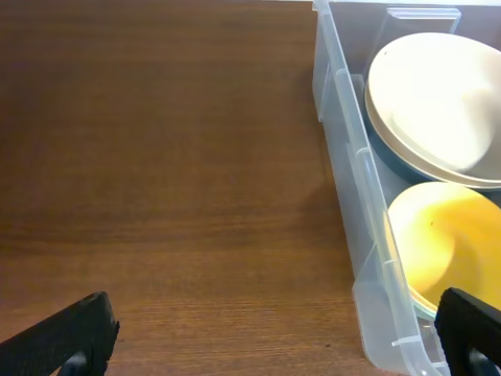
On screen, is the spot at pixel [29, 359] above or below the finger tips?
below
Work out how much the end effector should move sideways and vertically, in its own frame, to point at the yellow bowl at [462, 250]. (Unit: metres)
0.177 right, 0.124 down
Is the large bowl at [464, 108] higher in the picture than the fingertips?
yes
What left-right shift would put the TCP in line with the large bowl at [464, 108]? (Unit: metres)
0.226 right
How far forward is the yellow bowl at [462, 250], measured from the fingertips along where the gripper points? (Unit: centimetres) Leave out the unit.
19.6
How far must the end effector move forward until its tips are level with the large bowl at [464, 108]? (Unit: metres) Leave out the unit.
0.343
